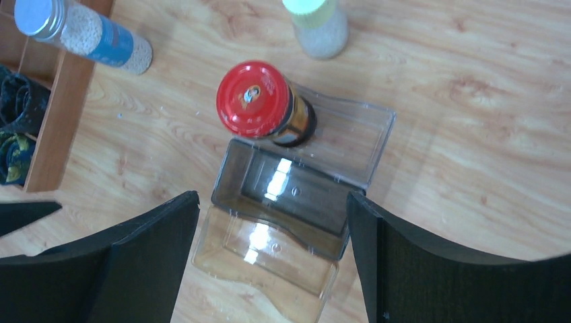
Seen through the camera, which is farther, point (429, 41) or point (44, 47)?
point (44, 47)

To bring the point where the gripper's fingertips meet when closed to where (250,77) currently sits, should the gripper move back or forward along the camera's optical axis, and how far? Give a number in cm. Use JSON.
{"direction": "forward", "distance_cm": 9.5}

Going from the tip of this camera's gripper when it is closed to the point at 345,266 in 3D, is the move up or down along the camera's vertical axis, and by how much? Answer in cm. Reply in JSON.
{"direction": "down", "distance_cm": 11.2}

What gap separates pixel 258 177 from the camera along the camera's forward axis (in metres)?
0.391

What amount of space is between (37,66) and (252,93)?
1.546ft

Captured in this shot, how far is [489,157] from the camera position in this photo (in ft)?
1.021

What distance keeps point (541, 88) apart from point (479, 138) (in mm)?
75

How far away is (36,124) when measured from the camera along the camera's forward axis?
44.6cm

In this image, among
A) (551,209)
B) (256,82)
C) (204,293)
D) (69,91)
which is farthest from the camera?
(69,91)

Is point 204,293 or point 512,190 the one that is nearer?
point 512,190

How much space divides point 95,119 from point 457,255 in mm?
552

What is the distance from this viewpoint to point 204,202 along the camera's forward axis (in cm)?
41.6

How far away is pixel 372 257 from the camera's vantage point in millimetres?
107

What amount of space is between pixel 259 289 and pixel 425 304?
13.78 inches

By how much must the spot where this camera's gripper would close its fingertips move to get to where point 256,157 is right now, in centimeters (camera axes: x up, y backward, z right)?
(2.3, -24.3, -2.9)

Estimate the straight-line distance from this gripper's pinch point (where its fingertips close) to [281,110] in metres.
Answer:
0.106

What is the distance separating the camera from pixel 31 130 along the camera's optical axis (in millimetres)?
451

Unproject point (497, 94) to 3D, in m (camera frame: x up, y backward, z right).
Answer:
(0.071, -0.310, 0.231)

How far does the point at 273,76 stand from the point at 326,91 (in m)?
0.143

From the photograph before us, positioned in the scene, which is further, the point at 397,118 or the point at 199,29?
the point at 199,29

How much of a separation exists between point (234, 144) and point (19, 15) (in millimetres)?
271

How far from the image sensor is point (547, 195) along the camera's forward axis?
295mm

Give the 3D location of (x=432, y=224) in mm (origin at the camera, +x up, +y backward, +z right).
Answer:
(-73, -327, 170)

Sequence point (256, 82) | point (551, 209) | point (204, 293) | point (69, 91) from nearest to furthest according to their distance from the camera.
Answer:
point (256, 82)
point (551, 209)
point (204, 293)
point (69, 91)

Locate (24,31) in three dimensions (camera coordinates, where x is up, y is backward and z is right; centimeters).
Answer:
(13.9, -31.2, -28.1)

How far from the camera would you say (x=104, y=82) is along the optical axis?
476 millimetres

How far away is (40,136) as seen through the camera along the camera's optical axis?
451 mm
